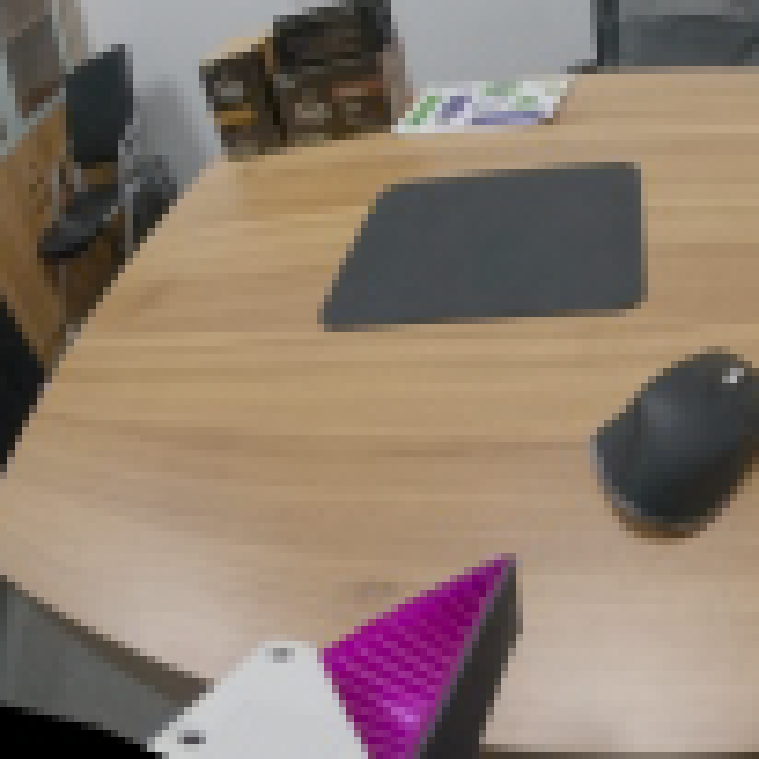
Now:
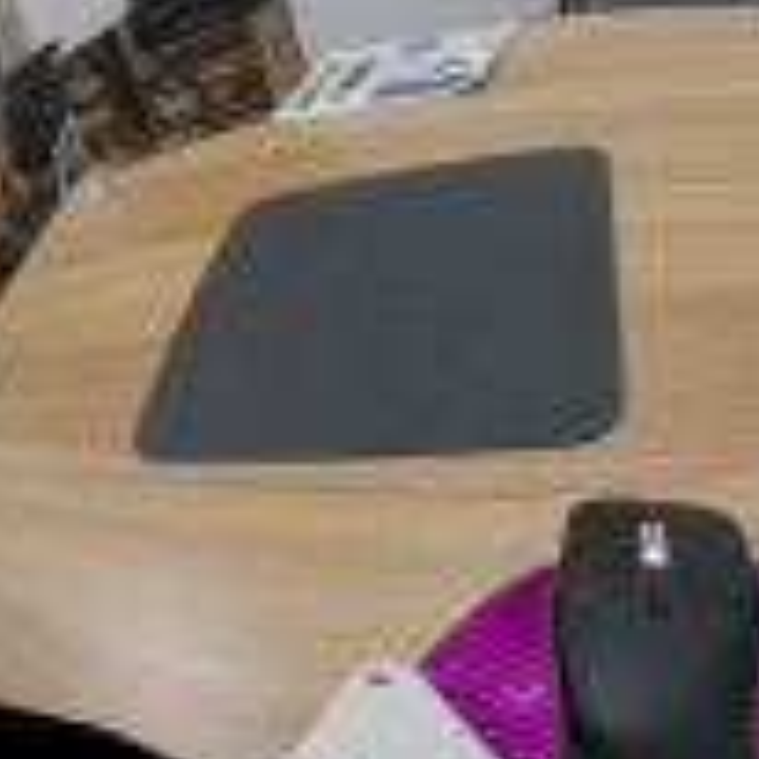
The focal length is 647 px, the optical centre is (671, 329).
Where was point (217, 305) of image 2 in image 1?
[377, 244]
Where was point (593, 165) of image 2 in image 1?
[630, 173]
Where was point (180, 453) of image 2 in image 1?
[359, 323]
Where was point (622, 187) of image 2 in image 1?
[648, 186]
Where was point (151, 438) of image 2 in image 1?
[335, 316]
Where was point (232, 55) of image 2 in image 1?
[361, 81]
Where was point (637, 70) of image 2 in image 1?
[659, 114]
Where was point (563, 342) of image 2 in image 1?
[612, 265]
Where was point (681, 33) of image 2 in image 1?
[691, 89]
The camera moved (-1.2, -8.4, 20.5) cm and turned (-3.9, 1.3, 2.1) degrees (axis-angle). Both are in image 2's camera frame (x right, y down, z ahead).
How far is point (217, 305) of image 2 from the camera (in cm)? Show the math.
Match in image 1: (377, 244)
Lens distortion: too large to triangulate
Depth ≈ 29.9 cm
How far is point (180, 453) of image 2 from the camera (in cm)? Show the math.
Match in image 1: (359, 323)
Lens distortion: too large to triangulate
Depth ≈ 23.2 cm
